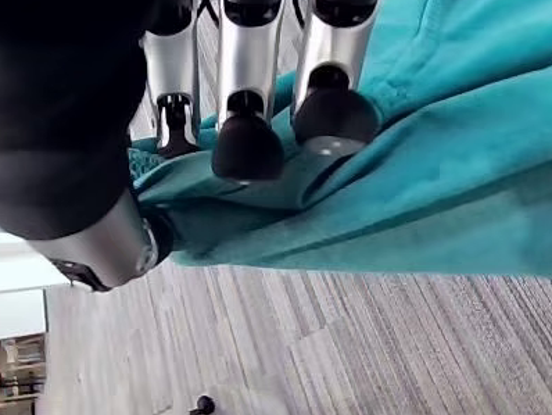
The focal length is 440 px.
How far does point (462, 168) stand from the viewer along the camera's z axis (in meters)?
0.144

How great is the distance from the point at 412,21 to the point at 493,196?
0.207 feet

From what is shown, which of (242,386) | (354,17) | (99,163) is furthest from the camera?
(242,386)

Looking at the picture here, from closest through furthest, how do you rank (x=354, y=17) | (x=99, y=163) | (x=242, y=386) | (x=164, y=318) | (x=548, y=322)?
(x=99, y=163) < (x=354, y=17) < (x=548, y=322) < (x=242, y=386) < (x=164, y=318)

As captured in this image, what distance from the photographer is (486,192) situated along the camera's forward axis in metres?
0.154

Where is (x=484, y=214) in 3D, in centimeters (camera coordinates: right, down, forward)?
(6.6, 0.2, 15.7)

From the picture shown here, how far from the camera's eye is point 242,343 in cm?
110.0

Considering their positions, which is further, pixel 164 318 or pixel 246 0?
pixel 164 318

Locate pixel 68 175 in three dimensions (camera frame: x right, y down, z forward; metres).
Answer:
(-0.033, -0.005, 0.066)

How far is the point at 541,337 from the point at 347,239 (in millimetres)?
631

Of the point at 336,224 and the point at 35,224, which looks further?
the point at 336,224

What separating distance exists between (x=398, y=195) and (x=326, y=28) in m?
0.058

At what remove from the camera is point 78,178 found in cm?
6.9

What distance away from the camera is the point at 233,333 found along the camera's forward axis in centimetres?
112.2

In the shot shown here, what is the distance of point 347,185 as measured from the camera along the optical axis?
0.149 metres

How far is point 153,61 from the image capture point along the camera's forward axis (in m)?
0.131

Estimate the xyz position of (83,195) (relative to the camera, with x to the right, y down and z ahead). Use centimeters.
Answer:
(-3.4, -0.2, 7.4)

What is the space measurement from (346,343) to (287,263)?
0.807 m

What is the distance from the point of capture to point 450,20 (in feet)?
0.519

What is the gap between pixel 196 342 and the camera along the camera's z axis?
52.02 inches

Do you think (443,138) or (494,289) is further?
(494,289)

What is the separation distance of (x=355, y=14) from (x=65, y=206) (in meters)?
0.081
